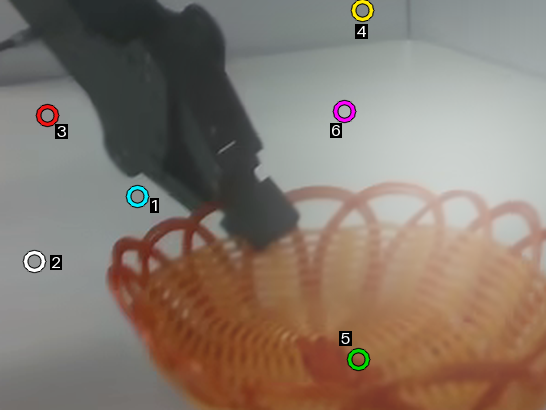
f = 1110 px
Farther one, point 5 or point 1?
Point 1
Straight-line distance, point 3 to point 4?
30.7 cm
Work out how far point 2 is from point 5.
21.0 cm
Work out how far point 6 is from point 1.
19.7 cm
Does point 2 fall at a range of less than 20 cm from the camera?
No
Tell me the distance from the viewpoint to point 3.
77.1 cm
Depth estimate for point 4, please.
95.0 cm
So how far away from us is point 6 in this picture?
74.8 cm
